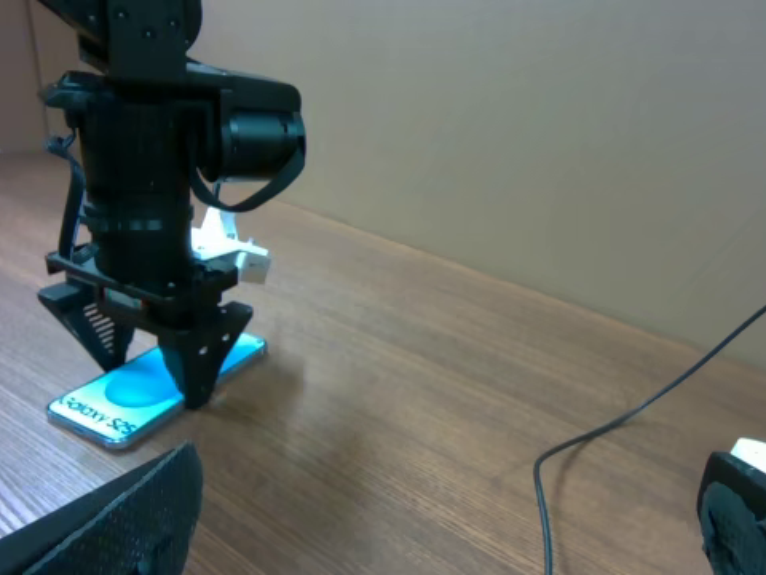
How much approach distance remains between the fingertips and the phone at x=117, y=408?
8.0 inches.

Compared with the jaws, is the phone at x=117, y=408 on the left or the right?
Left.

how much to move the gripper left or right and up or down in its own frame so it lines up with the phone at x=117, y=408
Left 8.8 inches, then down 5.7 inches.

